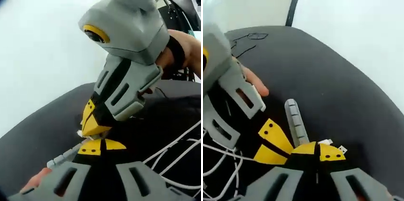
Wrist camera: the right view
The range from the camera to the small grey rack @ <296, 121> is 13.2 cm.
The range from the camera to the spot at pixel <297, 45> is 34.1 cm.
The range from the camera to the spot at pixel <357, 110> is 17.7 cm.
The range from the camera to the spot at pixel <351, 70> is 29.0 cm.
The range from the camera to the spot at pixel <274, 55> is 25.8 cm.
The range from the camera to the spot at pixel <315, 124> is 14.5 cm.
